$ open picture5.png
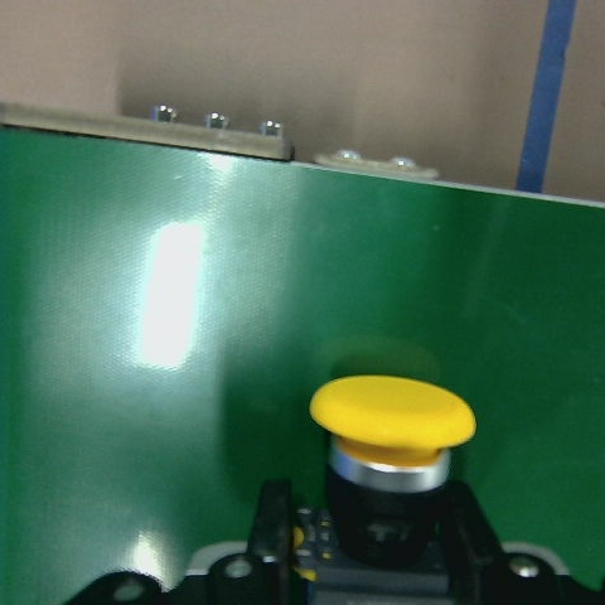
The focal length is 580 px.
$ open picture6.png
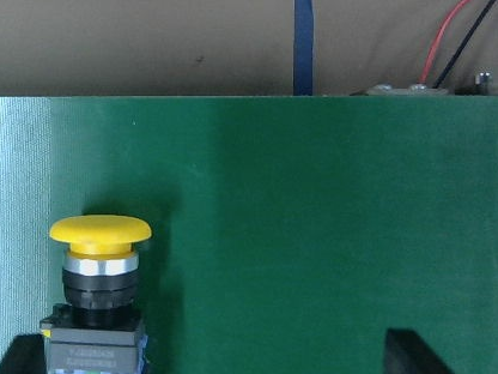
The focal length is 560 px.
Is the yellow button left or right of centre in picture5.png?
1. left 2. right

2.

